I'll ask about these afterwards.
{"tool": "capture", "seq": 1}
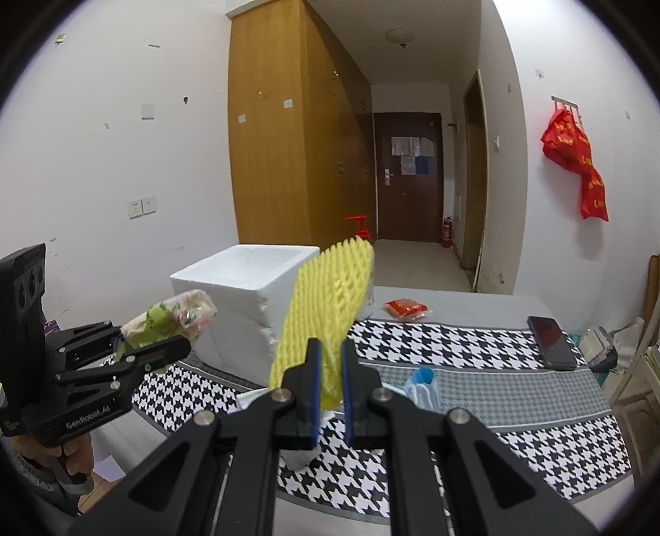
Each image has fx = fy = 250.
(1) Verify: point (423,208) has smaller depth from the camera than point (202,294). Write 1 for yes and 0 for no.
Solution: 0
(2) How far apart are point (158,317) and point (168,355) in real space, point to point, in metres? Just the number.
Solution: 0.028
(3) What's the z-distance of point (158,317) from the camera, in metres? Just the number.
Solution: 0.147
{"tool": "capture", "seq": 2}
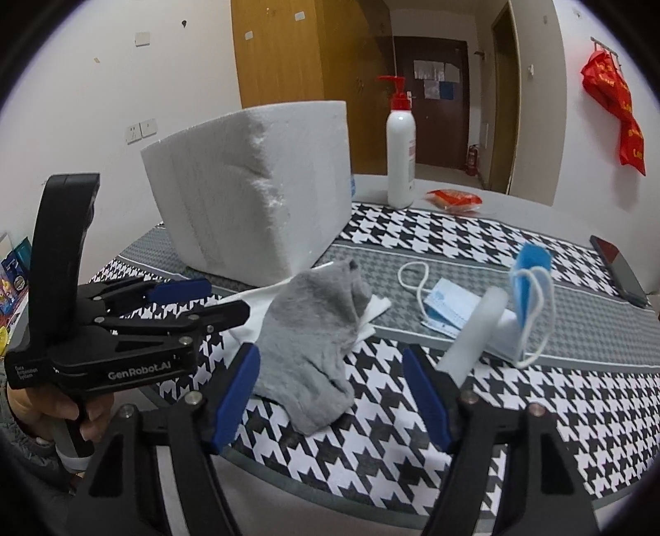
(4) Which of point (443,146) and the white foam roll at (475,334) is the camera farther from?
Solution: point (443,146)
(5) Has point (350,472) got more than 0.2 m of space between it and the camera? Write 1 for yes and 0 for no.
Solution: 0
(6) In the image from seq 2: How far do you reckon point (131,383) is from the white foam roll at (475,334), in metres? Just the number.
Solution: 0.213
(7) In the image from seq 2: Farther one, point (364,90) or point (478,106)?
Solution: point (478,106)
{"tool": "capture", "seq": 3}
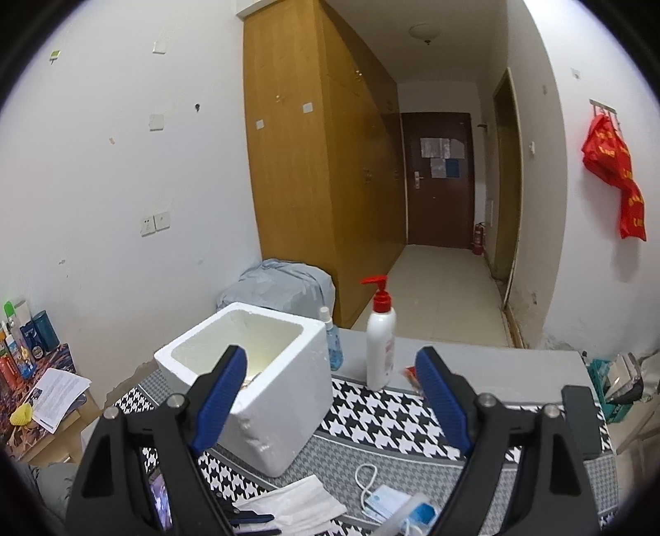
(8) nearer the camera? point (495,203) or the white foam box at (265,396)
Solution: white foam box at (265,396)
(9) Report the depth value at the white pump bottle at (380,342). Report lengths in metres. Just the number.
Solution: 0.363
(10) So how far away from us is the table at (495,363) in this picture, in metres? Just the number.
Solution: 0.403
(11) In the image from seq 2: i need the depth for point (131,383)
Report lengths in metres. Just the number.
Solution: 0.084
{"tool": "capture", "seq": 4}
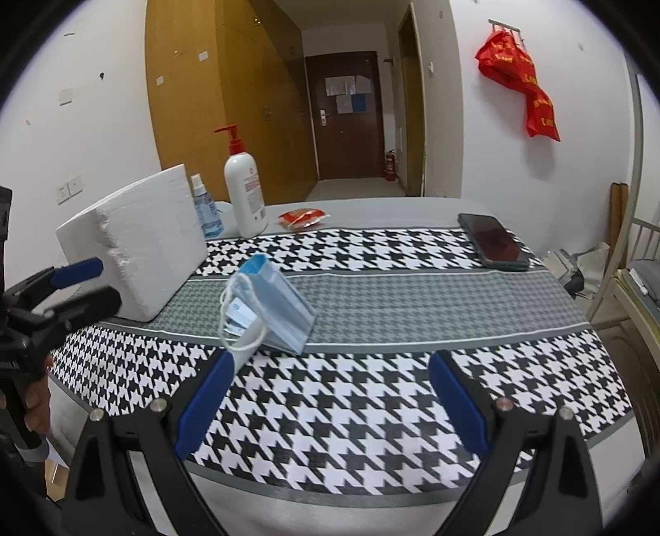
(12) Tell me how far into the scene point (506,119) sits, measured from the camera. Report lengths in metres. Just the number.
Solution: 0.852
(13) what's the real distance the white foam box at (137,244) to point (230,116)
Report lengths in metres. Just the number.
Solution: 1.391
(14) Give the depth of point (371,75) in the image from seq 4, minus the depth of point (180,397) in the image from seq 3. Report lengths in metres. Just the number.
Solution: 2.607
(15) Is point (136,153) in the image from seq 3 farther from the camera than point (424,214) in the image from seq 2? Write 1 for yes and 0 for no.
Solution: 1
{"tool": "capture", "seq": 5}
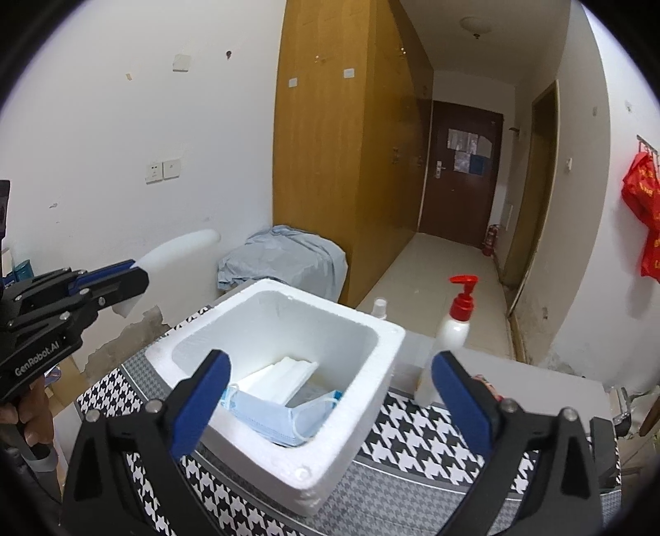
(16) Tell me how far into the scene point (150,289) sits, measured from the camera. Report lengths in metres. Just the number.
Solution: 0.962
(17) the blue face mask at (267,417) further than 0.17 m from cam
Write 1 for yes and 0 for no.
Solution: 1
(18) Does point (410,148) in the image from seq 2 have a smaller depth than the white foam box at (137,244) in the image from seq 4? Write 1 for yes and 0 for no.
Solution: 0
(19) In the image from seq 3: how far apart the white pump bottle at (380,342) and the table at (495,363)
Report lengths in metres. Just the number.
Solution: 0.264
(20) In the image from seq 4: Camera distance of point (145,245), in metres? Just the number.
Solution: 0.247
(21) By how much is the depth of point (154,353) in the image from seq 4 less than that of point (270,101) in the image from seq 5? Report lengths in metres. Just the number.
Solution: 1.006
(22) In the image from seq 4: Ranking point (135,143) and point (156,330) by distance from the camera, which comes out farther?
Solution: point (135,143)
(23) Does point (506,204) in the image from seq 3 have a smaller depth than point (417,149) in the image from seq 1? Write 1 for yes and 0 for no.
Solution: 1
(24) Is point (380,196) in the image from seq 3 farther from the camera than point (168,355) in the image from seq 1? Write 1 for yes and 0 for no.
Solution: 1
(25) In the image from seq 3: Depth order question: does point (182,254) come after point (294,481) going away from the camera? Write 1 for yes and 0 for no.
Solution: 1
